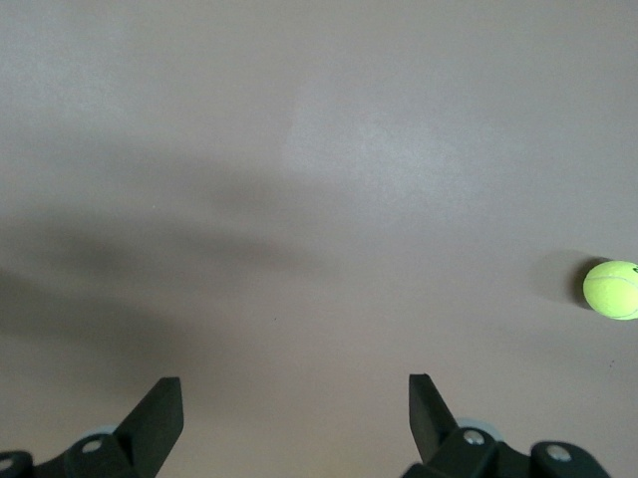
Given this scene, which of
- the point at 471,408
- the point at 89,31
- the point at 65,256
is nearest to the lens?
the point at 89,31

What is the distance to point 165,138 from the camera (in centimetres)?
43.8

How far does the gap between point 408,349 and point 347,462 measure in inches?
7.15

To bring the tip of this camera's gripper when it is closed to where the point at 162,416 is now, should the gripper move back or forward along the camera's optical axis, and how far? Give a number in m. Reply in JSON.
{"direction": "back", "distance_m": 0.033}

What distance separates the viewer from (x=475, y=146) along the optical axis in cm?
43.7

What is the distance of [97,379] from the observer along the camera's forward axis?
496mm

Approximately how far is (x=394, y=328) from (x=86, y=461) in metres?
0.414

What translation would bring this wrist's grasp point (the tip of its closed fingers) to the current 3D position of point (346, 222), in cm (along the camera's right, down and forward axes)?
(4.0, -8.1, 29.1)

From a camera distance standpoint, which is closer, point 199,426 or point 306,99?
point 306,99

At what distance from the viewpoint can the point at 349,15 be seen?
16.23 inches

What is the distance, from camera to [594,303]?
434 millimetres

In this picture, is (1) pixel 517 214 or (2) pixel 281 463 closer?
(1) pixel 517 214

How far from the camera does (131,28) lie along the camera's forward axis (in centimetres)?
41.7

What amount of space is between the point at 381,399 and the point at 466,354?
12.3 centimetres

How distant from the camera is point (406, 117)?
0.431 meters

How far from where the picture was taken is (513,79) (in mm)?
423

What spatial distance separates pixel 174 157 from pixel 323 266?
0.214 metres

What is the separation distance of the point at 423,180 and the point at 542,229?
0.156 meters

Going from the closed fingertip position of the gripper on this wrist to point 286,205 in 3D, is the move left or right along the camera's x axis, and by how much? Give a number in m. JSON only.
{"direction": "left", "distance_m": 0.030}

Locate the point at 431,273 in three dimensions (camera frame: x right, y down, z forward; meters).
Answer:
(0.132, 0.040, 0.465)

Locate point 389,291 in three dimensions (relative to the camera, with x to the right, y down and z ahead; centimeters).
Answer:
(8.3, 6.2, 47.0)

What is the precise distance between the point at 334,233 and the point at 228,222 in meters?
0.125

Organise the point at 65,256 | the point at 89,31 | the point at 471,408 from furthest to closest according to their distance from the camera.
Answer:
the point at 471,408
the point at 65,256
the point at 89,31

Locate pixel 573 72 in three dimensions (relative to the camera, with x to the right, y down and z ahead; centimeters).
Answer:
(27.8, -18.6, 42.0)

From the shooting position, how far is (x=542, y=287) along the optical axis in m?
0.467

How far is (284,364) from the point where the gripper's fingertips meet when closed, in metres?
0.342

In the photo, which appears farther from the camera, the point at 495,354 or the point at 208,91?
the point at 495,354
